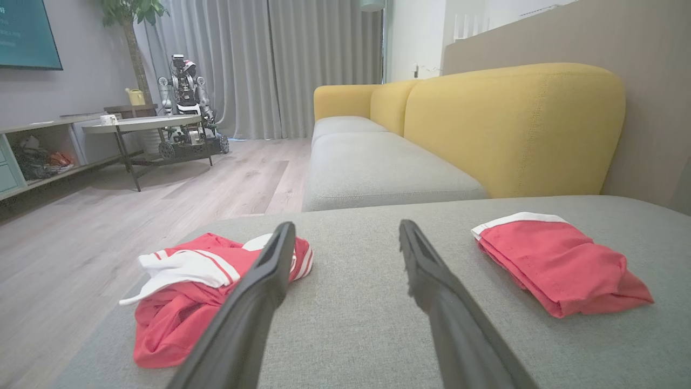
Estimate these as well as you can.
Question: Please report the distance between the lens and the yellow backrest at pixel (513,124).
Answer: around 0.72 meters

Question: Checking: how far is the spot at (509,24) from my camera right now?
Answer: around 1.14 meters

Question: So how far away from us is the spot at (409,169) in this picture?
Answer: around 0.88 meters

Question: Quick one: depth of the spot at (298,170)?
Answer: around 2.22 meters

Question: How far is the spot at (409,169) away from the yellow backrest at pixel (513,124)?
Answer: around 0.32 meters

